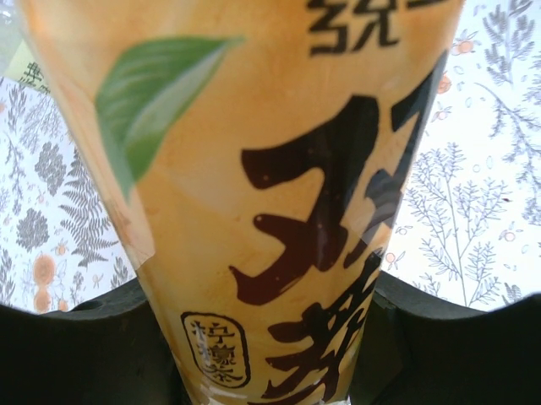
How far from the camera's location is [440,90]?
0.298 metres

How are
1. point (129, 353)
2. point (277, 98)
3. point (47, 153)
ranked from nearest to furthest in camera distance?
point (277, 98), point (129, 353), point (47, 153)

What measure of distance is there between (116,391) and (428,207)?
0.291 metres

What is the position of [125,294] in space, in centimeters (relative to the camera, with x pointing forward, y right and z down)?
(8.2, -3.5, 2.3)

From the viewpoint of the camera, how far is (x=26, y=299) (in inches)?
17.65

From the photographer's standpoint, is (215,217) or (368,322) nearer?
(215,217)

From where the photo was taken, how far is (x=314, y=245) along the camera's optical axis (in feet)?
0.188

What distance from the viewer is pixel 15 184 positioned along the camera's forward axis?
0.470 metres

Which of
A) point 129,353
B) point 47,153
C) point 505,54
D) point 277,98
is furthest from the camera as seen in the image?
point 47,153

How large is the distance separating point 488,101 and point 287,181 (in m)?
0.314

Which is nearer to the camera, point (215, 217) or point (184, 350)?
point (215, 217)

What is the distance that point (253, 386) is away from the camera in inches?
3.13

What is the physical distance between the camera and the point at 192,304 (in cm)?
6.4

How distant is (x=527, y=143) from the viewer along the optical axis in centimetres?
27.4

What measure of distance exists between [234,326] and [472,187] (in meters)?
0.289

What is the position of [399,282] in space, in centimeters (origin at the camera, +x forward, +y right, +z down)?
(9.4, 3.8, 2.3)

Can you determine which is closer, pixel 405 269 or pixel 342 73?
pixel 342 73

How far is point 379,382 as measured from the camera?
0.080 meters

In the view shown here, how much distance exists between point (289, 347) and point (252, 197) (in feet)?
0.128

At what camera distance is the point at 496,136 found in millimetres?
282

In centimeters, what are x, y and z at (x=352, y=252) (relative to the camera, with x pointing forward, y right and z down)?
(6.2, 1.6, 0.9)

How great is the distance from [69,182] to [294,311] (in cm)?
46.0

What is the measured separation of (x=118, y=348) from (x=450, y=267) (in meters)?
0.294
